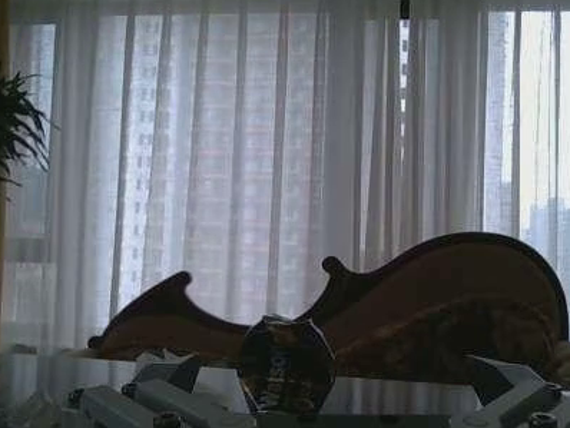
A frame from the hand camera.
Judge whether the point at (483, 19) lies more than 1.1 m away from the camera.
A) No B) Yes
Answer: B)
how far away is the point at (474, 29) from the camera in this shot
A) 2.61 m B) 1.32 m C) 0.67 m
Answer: A)
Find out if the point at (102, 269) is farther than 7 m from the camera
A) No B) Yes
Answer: A)
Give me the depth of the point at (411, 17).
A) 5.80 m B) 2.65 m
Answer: B)
